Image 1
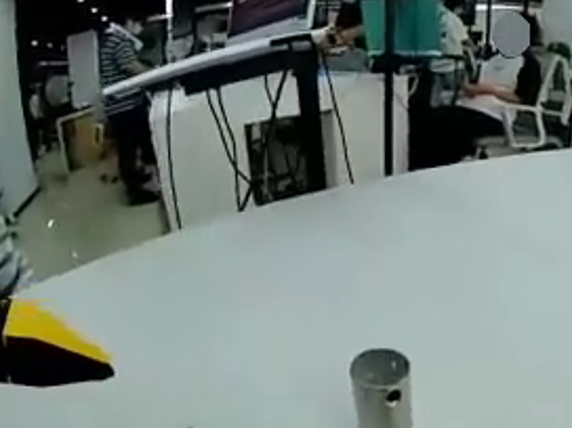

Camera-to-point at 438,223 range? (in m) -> 0.383
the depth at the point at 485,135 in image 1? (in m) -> 2.209
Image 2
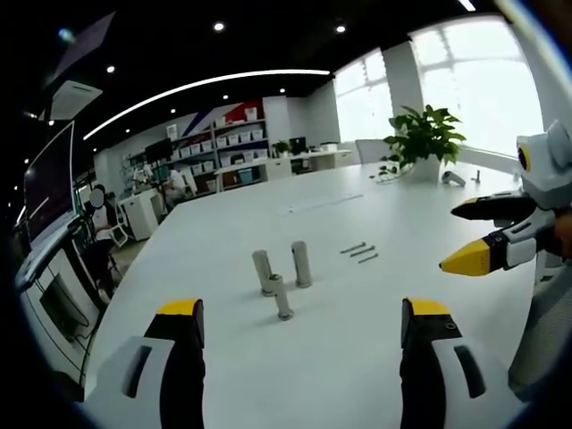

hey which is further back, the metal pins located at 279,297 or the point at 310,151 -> point at 310,151
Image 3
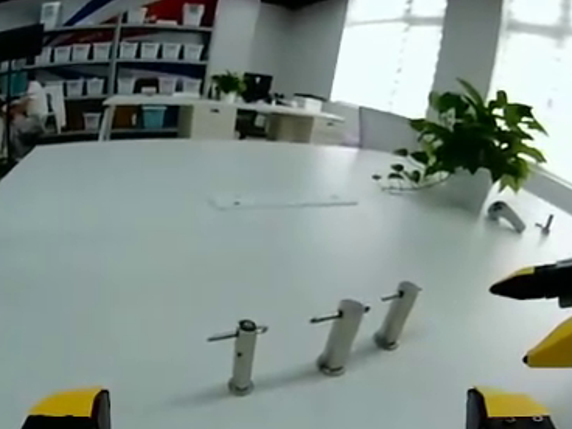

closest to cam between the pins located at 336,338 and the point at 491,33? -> pins located at 336,338
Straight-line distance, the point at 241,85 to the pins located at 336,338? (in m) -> 3.374
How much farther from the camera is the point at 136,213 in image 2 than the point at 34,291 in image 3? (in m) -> 2.147
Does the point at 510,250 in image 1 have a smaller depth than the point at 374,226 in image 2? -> Yes.
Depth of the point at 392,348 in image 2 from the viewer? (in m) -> 0.140
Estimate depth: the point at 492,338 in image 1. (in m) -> 0.224
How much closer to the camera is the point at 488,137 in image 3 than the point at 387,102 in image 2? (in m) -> 1.797
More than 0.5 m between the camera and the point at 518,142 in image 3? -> Yes.
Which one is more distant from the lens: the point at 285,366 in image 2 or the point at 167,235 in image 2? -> point at 167,235 in image 2
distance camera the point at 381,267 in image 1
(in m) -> 0.321
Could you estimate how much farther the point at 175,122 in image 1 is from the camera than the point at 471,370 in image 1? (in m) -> 1.765
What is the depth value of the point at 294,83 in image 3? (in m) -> 5.153
